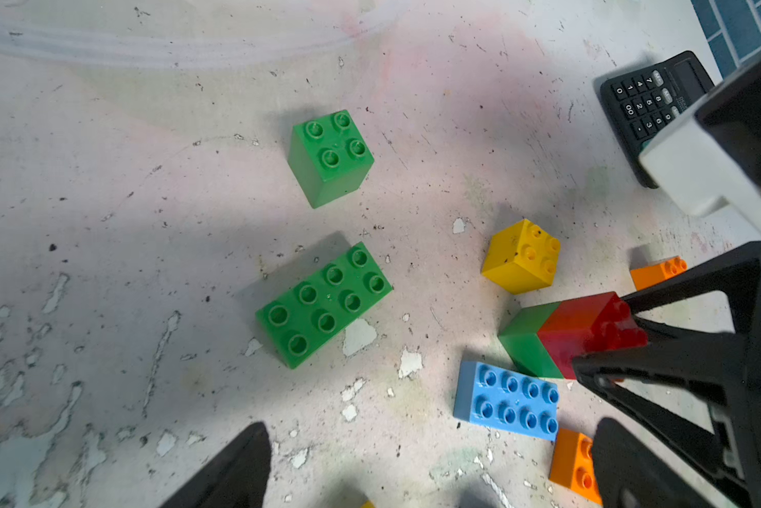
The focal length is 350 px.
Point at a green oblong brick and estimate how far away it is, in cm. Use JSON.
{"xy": [323, 303], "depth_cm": 17.7}
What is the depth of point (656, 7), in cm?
50.1
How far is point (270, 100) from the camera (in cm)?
21.4
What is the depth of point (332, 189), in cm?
19.4
